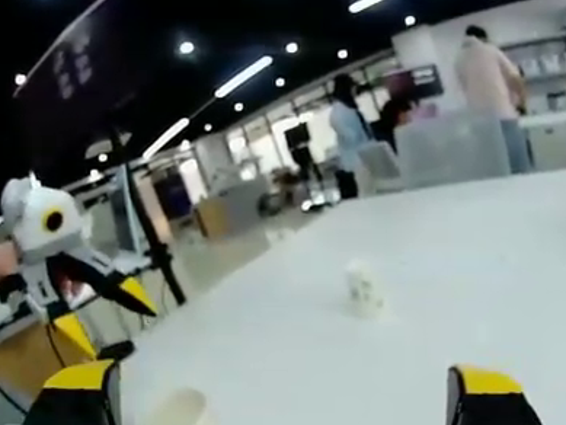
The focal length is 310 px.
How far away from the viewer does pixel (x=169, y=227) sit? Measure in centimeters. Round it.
It's about 514 centimeters away.
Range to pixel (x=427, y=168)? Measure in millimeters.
Roughly 1079 millimeters from the viewpoint.
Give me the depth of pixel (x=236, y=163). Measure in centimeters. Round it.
It's roughly 533 centimeters from the lens.
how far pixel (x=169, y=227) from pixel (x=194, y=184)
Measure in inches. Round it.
Estimated: 34 inches.
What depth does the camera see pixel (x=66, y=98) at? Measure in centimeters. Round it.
Its depth is about 66 centimeters.
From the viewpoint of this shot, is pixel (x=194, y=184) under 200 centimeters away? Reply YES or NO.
NO
